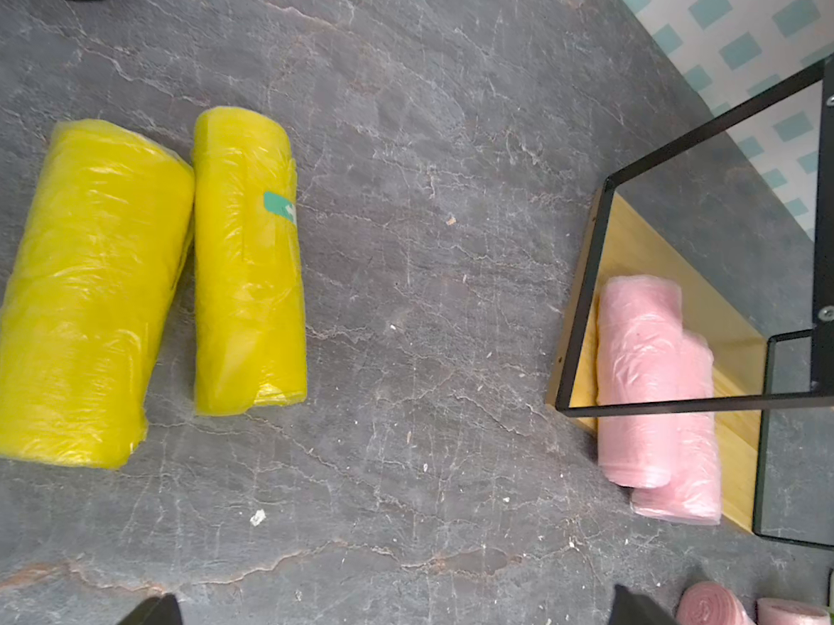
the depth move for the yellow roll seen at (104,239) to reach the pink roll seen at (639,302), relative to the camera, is farther
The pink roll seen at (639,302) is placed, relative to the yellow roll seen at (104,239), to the right in this shot.
